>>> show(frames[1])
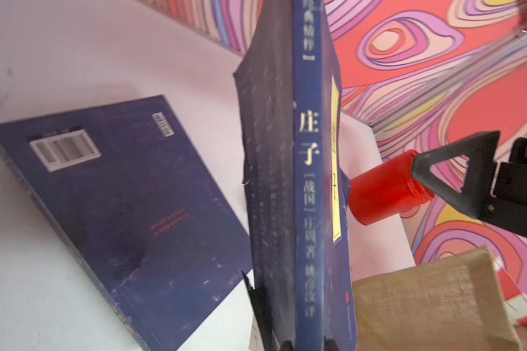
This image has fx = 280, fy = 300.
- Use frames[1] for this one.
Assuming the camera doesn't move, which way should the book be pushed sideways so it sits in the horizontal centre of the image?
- right
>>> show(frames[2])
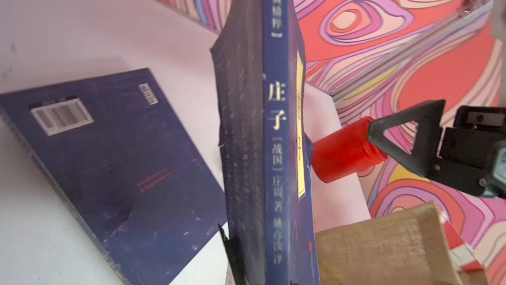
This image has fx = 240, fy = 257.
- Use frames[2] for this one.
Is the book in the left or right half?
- left
